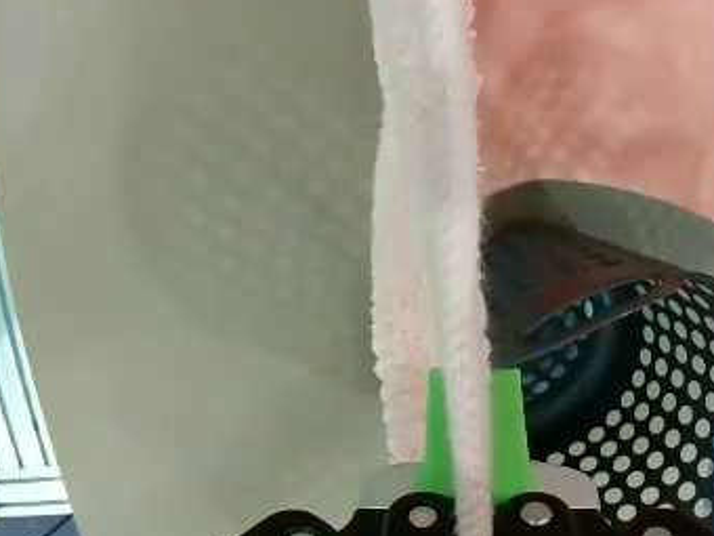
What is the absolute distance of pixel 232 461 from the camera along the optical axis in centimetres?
60.8

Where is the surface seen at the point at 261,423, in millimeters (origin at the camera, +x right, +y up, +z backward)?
(-78, -125, -602)

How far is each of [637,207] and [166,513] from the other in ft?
1.55

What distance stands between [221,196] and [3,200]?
0.16m

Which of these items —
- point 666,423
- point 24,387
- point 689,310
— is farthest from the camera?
point 24,387

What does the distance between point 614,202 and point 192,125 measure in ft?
1.10

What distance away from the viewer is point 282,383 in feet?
1.95

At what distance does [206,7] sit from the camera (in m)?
0.50

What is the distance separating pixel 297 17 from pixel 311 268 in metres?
0.18

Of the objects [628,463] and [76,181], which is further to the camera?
[628,463]

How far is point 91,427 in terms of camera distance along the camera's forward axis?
581 millimetres

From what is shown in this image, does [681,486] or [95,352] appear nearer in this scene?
[681,486]

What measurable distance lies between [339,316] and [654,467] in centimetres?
27.2

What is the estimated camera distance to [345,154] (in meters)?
0.54

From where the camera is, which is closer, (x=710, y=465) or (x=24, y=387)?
(x=710, y=465)

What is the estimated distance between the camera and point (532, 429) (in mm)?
633

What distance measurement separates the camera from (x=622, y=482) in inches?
22.37

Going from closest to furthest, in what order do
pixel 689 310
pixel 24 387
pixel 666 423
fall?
1. pixel 689 310
2. pixel 666 423
3. pixel 24 387

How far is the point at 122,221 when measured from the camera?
21.04 inches

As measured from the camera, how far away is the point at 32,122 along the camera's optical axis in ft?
1.65

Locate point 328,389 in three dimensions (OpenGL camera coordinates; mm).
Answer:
(-23, -97, -601)

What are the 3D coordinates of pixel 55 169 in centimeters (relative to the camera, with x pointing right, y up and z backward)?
(-21.8, 6.8, -51.5)

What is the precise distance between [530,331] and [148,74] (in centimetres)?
31.5
